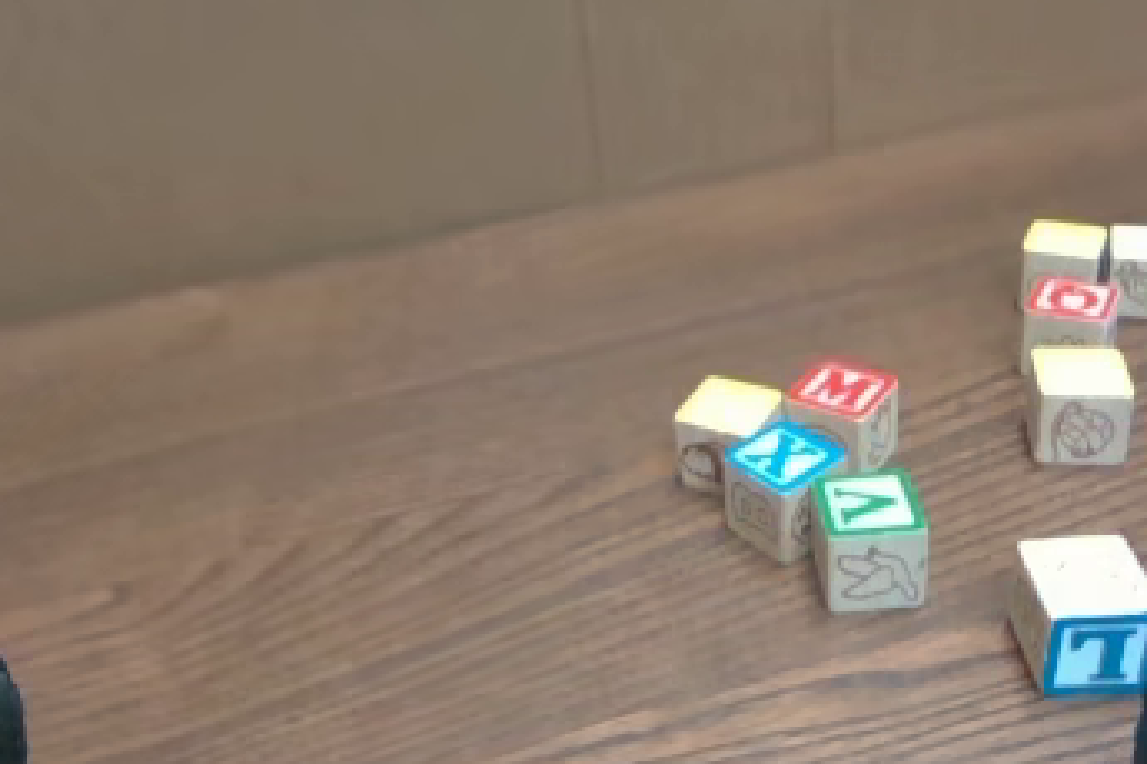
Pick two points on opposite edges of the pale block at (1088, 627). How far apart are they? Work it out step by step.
Real span ≈ 4.2 cm
Edge pixels: (1088, 536), (1088, 692)
Span in pixels = 692 - 536 = 156 px
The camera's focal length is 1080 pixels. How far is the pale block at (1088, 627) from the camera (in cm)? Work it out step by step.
Depth = focal length × real span / span in pixels = 1080 × 4.2 / 156 = 29.1 cm
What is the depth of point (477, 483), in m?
0.411
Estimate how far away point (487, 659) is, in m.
0.333
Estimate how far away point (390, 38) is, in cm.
57.4
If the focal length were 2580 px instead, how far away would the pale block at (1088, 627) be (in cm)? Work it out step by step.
Depth = focal length × real span / span in pixels = 2580 × 4.2 / 156 = 69.5 cm
